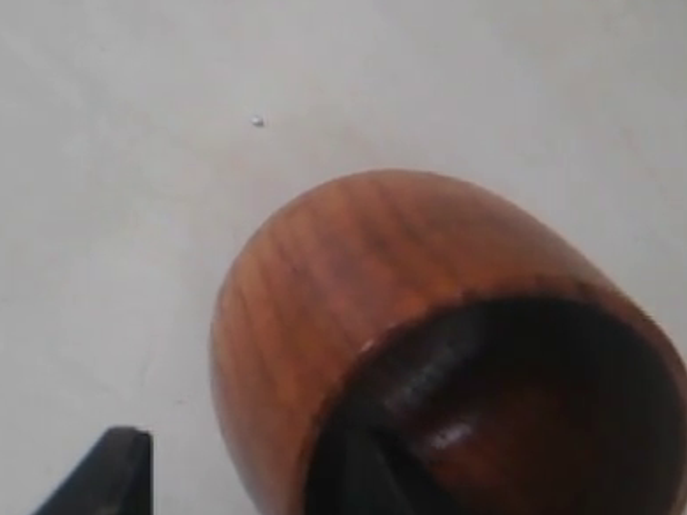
Q1. what is distance of the wooden cup near <401, 277> to the camera
In mm, please. Reply in plain English.
A1. Its depth is about 130 mm.

Q2. For my depth test, please say which of pixel <472, 261> and pixel <90, 399> is the farther object. Reply in plain English.
A2. Pixel <90, 399>, it's more distant.

Q3. Give the depth of pixel <664, 260> relative to the camera. In mm, please. Reply in plain English.
A3. Close to 223 mm.

Q4. Give me the depth of pixel <567, 434>. In mm, please. Reply in plain English.
A4. It's roughly 172 mm from the lens.

Q5. Going by depth from the camera, is pixel <53, 247> the nearer one relative to pixel <622, 480>?
A5. no

Q6. What's the z-distance of pixel <182, 462> from the camera, in mm? Reply in plain English.
A6. It's roughly 204 mm from the lens.

